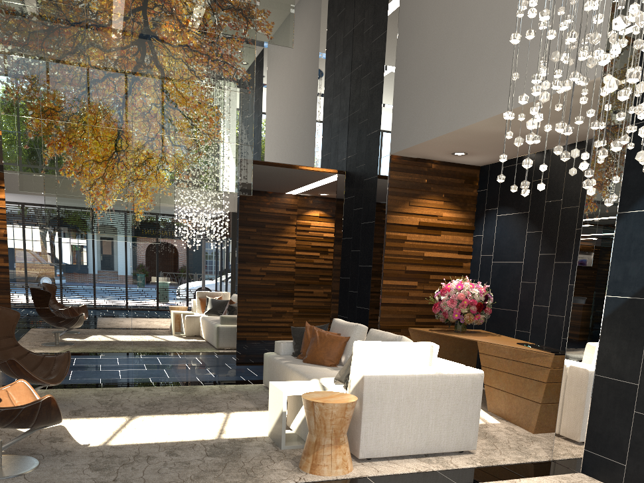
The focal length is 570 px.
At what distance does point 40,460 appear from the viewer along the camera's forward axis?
3685mm

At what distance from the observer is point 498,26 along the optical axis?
560 centimetres

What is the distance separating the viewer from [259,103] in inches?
325

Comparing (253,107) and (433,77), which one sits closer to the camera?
(433,77)

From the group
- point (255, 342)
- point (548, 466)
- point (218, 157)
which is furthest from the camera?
point (255, 342)

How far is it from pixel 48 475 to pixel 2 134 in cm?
412

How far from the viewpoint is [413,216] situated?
7.47 meters

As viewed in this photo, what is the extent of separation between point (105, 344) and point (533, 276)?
212 inches

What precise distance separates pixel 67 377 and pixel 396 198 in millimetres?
4528

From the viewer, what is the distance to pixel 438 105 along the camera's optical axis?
642 cm

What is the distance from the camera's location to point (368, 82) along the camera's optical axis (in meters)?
8.15

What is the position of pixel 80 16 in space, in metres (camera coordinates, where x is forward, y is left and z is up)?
(6.65, 2.49, 2.24)

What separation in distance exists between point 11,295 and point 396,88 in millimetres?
5251

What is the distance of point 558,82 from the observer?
8.09 ft

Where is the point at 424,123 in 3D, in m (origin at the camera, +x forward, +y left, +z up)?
(6.66, -1.11, 1.22)

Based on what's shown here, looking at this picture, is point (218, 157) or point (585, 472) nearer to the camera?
point (585, 472)

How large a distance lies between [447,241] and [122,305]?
4.30m

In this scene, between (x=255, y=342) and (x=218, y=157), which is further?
(x=255, y=342)

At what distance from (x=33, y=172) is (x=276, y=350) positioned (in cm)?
316

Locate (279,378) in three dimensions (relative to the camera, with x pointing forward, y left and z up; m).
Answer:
(5.95, 0.46, -1.43)

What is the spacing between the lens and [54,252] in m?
7.25

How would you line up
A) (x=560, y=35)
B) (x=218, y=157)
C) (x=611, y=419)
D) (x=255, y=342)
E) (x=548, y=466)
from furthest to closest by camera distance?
(x=255, y=342) → (x=218, y=157) → (x=560, y=35) → (x=548, y=466) → (x=611, y=419)

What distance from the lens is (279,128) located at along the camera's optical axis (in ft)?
27.3
